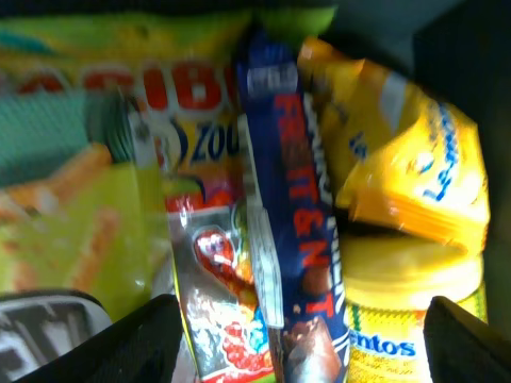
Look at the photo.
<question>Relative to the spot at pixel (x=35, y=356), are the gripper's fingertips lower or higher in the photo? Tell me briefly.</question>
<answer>In the photo, the gripper's fingertips appear higher than the spot at pixel (x=35, y=356).</answer>
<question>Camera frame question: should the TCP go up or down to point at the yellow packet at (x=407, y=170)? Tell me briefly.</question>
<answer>Go up to aim at the yellow packet.</answer>
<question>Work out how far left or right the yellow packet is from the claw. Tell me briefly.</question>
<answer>Around 0.034m to the right.</answer>
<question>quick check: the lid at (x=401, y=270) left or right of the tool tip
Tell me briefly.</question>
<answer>Hmm, right.</answer>
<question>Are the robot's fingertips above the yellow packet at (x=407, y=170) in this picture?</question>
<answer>No.</answer>
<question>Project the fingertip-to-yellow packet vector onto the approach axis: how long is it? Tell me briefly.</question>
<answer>Roughly 0.028m ahead of the tips.</answer>
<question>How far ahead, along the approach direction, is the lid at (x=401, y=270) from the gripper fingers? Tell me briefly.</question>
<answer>0.018m forward.</answer>
